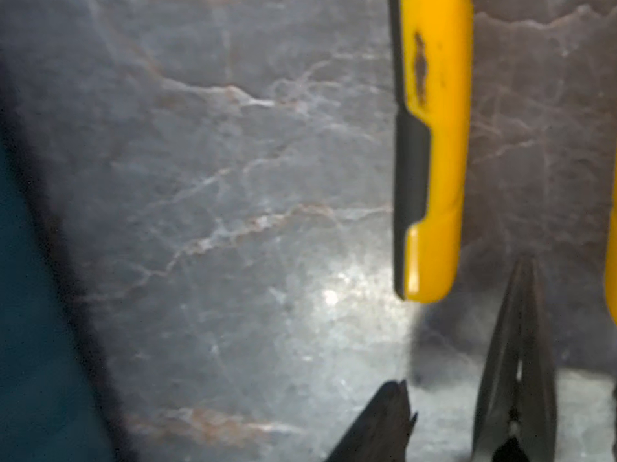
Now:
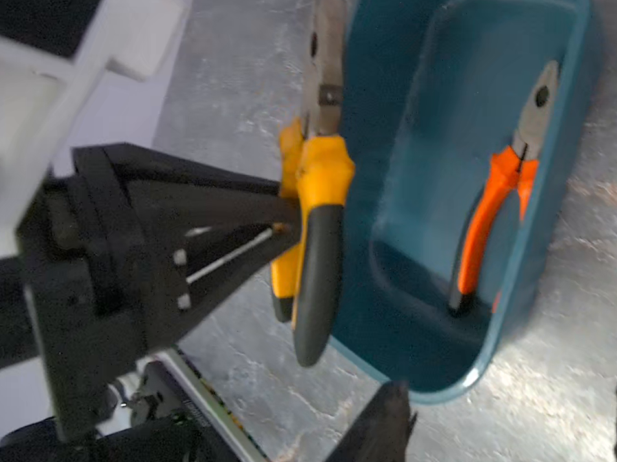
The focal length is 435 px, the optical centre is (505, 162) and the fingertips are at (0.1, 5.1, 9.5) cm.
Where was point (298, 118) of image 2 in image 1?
out of view
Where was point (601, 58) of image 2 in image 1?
[23, 134]
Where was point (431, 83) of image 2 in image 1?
out of view
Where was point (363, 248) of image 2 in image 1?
out of view
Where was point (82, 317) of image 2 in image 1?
out of view
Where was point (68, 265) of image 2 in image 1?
out of view
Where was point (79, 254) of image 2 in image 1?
out of view
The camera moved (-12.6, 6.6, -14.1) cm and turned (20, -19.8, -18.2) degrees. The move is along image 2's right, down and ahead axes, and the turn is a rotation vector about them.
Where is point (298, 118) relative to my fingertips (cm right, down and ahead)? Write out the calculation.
Match in image 1: out of view, so can't triangulate
Depth by eye ≈ 20.2 cm
Right of the camera = (x - centre x) · depth / focal length = (298 - 505) · 20.2 / 435 = -9.6 cm
Down from the camera = (y - centre y) · depth / focal length = (118 - 162) · 20.2 / 435 = -2.0 cm
Offset = (right, down, depth) - fingertips = (-9.6, -2.0, 20.2) - (0.1, 5.1, 9.5) = (-9.7, -7.1, 10.7) cm
Would closing now pinch that exact spot? no
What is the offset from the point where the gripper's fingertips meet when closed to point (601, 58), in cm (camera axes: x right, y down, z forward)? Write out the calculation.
Match in image 1: (23, 134)
Lens distortion: small
Corrected for the turn = (23, 134) rotated by (-20, 19.8, 18.2) degrees = (277, 181)
Parallax in x = 277 - 601 = -324 px
Pixels from centre = 277 - 505 = -228 px
Depth = (focal length · move right - pixels from centre · move ahead) / parallax = (435 · (-12.6) - (-228) · (-14.1)) / (-324) = (-5481 - 3214.8) / (-324) = -8695.8 / (-324) = 26.8 cm
Right of the camera ≈ 5.9 cm
Down from the camera ≈ -6.0 cm
Offset = (right, down, depth) - fingertips = (5.9, -6.0, 26.8) - (0.1, 5.1, 9.5) = (5.8, -11.1, 17.3) cm
Would closing now pinch that exact spot? no
